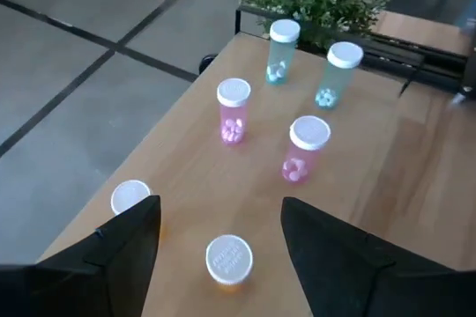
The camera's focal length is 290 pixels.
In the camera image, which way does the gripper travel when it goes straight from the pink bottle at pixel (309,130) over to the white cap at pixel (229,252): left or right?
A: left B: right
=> A: left
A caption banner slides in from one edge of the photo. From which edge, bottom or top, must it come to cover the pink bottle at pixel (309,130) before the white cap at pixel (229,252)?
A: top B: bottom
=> A: top
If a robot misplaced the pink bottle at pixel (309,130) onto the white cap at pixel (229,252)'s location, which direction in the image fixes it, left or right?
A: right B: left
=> A: right
